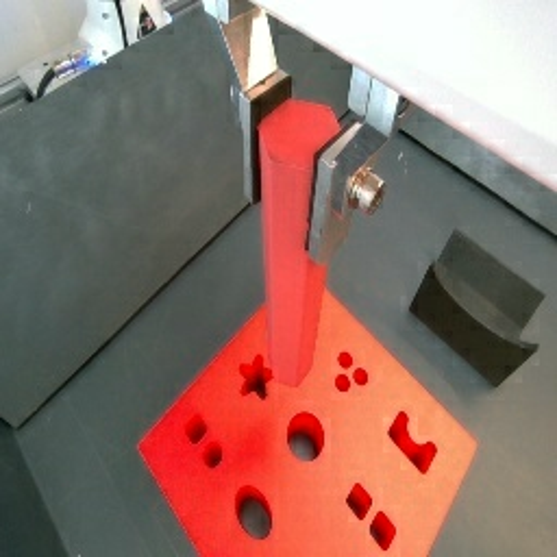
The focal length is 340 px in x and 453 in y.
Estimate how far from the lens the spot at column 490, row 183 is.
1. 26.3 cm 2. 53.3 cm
2.
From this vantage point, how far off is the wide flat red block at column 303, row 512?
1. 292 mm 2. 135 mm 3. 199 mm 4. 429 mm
1.
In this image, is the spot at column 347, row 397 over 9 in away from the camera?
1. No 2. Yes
2.
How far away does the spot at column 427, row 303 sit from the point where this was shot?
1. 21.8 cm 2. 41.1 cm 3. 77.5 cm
2.
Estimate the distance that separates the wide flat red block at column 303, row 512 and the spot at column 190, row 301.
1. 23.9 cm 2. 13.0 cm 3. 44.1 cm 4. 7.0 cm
1.
